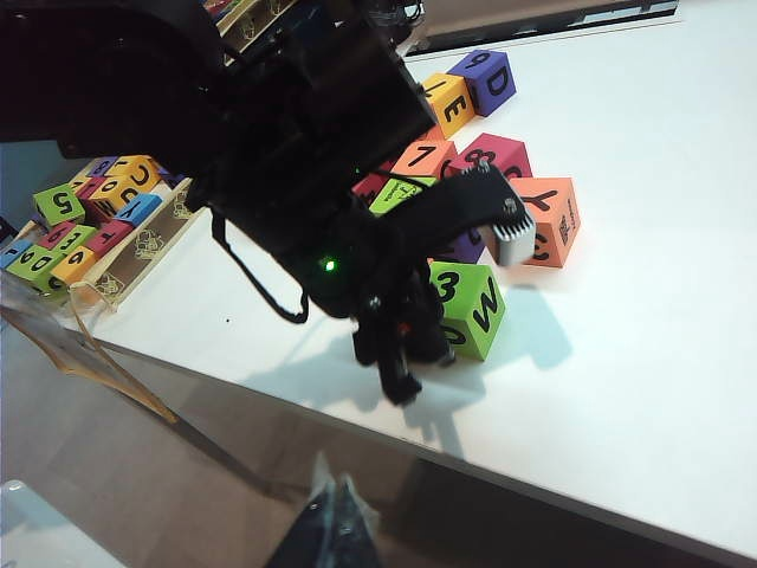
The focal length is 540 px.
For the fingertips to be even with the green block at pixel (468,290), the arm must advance 26.4 centimeters.
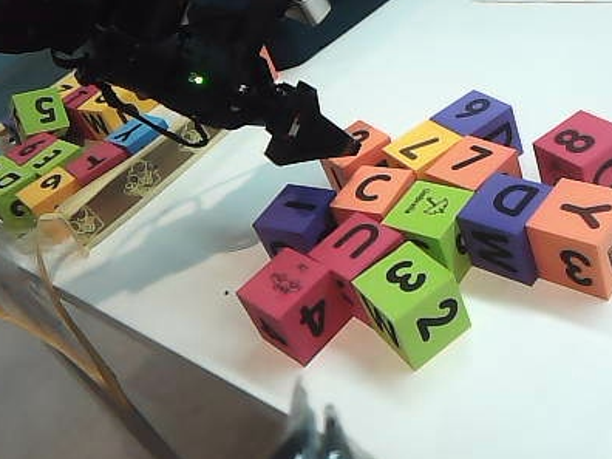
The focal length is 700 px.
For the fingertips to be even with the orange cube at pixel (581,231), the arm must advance 28.8 centimeters.
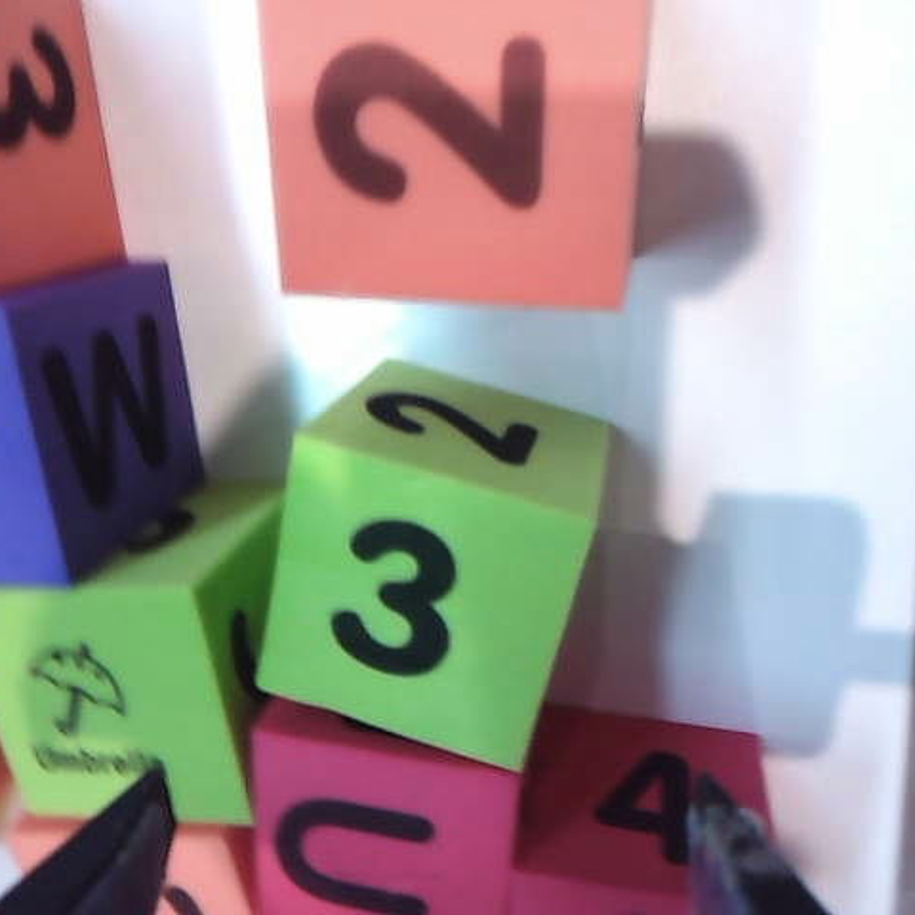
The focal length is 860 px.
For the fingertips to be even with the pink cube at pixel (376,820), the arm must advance 4.4 centimeters.
